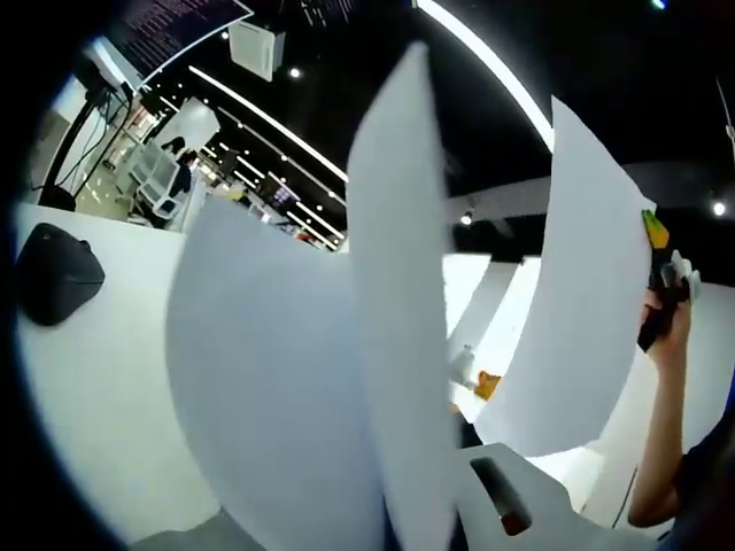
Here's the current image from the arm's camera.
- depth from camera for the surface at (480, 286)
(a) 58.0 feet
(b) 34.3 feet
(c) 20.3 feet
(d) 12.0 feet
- d
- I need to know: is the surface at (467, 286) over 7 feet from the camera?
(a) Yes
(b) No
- a
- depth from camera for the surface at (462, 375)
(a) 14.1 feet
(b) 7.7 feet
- b
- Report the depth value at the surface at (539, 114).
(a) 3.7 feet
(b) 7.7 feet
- a
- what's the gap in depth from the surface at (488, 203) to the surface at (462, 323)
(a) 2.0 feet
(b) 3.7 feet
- a
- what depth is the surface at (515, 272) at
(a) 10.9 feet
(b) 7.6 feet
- a
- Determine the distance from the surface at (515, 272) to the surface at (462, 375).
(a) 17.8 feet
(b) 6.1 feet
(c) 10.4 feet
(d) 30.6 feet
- b
